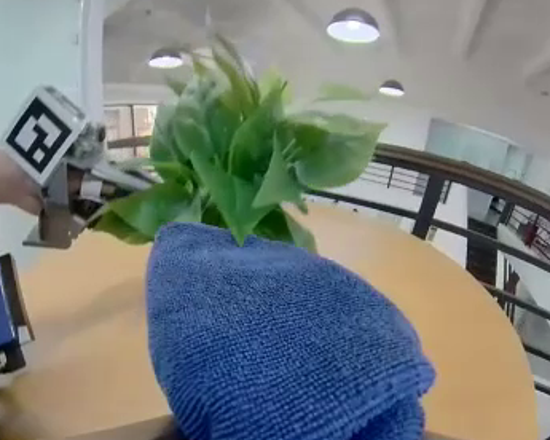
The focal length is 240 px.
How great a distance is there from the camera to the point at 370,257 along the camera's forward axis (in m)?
0.514

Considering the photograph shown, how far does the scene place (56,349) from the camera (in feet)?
0.671

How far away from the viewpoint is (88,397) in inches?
6.31

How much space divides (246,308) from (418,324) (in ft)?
1.166

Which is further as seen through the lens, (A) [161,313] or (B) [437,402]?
(B) [437,402]

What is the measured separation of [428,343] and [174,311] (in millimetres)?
349

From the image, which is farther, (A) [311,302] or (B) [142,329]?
(B) [142,329]

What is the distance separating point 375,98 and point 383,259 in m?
5.669

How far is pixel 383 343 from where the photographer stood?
0.203ft

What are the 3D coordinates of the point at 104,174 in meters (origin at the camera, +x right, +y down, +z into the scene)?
(-0.176, -0.056, 0.229)

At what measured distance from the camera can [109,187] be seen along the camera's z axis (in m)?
0.233

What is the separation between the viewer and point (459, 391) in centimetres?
19.8

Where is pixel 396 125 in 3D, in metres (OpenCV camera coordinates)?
(2.609, -2.183, 5.115)

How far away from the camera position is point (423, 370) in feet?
0.185

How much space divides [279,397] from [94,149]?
0.298m

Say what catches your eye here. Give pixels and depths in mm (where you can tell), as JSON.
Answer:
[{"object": "cloth", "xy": [278, 354], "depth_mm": 60}, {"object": "plant", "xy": [238, 155]}]

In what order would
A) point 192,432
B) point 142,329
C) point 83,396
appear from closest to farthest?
point 192,432
point 83,396
point 142,329

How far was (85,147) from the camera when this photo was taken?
0.717ft
